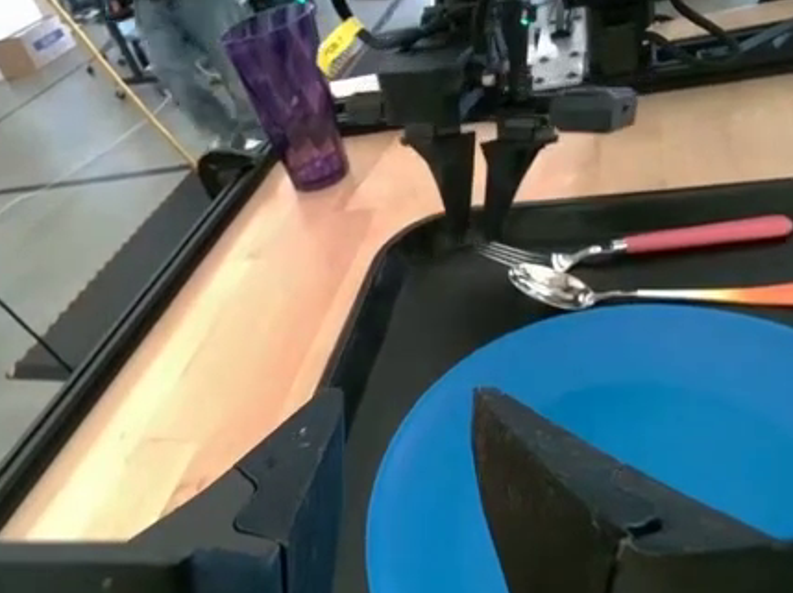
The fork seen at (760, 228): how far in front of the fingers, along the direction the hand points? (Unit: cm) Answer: About 27.1 cm, forward only.
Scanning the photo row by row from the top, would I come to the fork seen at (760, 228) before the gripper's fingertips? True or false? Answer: True.
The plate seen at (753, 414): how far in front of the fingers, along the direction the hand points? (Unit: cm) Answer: About 15.3 cm, forward only.
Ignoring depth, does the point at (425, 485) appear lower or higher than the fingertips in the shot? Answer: In the shot, the point at (425, 485) appears lower than the fingertips.
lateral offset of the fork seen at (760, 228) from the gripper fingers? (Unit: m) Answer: Should be 0.237 m to the right.
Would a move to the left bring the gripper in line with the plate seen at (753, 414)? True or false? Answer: false
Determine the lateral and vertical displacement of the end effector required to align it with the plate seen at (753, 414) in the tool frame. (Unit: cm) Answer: The gripper should go 17.6 cm to the right and 8.5 cm down.
